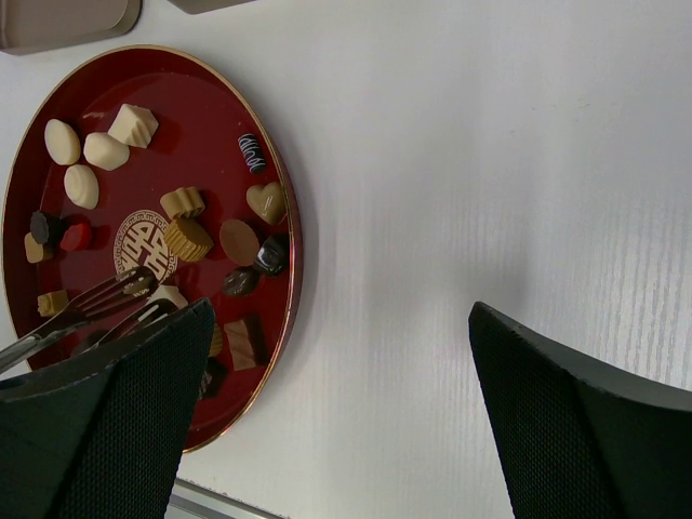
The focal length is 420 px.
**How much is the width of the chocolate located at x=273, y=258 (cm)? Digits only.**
1.9

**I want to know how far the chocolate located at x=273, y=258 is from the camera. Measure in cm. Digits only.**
26.0

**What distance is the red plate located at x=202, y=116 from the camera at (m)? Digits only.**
0.305

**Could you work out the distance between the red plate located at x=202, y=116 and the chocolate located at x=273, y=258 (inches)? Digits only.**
5.0

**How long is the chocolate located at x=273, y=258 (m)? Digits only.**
0.028

